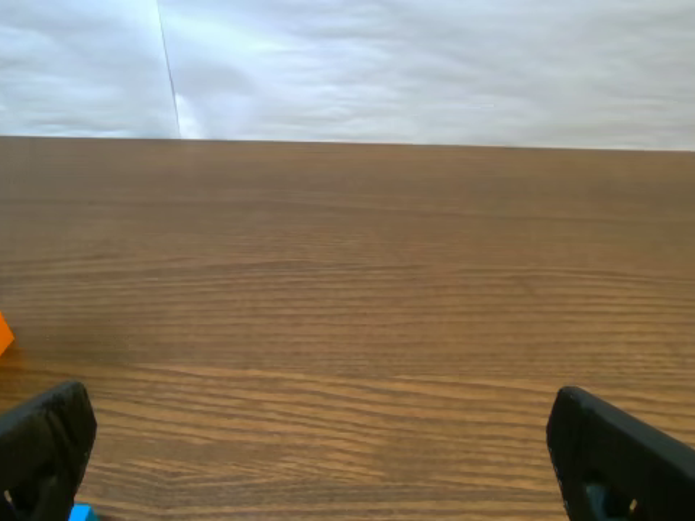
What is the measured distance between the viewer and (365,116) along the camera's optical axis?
60.4 cm

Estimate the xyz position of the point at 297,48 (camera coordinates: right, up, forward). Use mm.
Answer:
(-59, 248, 553)

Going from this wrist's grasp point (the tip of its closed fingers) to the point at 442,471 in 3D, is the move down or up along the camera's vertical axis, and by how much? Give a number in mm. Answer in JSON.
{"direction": "down", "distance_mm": 83}

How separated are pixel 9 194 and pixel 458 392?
501 millimetres

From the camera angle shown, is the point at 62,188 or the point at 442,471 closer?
the point at 442,471

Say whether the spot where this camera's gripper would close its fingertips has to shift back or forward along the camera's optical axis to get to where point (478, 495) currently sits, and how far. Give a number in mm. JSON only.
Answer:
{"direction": "forward", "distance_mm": 150}

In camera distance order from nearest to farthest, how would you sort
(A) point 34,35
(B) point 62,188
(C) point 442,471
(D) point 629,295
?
(C) point 442,471 → (D) point 629,295 → (B) point 62,188 → (A) point 34,35

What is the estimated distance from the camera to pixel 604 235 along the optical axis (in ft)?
1.51

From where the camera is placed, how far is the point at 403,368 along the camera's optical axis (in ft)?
1.04

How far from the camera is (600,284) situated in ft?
1.31

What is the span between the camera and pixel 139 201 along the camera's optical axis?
48.8 centimetres

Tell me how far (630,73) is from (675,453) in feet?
2.03

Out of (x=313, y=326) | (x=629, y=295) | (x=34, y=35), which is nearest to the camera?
(x=313, y=326)

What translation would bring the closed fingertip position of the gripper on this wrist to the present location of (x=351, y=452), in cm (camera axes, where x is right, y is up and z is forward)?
(0.8, -7.6, 16.6)

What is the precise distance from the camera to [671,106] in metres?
0.59

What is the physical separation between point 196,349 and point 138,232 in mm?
177

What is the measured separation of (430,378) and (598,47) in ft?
1.51

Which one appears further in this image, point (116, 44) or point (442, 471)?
point (116, 44)

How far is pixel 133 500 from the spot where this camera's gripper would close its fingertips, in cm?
19.6

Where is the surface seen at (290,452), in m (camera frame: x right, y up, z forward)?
(-0.032, -0.108, 0.263)

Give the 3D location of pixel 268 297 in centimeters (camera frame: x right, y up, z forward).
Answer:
(-6.3, -2.9, 37.1)

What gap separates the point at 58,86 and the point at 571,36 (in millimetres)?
620

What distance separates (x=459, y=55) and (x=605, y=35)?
0.16 meters

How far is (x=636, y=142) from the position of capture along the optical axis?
622mm

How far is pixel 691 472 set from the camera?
0.07 meters

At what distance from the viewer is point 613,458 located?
8.1cm

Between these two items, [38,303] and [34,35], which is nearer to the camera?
[38,303]
